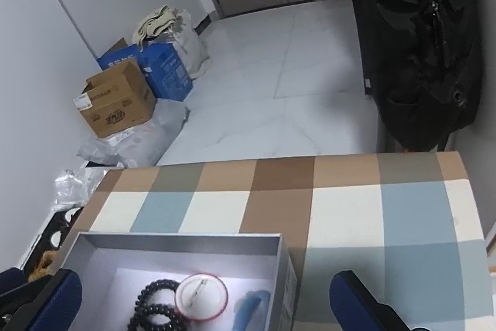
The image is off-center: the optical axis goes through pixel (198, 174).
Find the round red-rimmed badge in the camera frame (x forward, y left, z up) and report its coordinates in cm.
(22.4, 0.4, -8.9)
